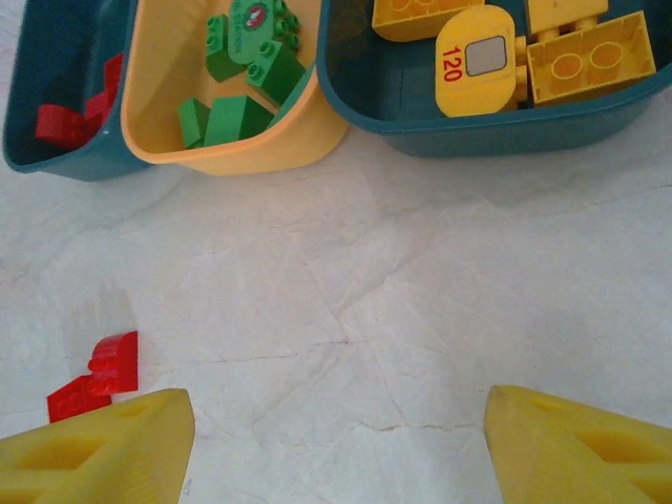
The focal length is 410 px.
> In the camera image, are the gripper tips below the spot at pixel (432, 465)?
no
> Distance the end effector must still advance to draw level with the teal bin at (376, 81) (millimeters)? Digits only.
208
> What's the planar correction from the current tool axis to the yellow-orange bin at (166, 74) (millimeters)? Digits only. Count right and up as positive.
(-129, +57)
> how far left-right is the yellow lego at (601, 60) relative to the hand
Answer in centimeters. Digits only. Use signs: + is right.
+12.4
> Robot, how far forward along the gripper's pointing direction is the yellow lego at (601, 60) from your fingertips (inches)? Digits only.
5.7
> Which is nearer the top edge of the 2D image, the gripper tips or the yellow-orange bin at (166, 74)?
the yellow-orange bin at (166, 74)
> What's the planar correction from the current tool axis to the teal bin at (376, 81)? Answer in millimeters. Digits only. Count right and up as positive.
(+26, +56)
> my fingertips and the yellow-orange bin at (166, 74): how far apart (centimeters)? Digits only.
30.7
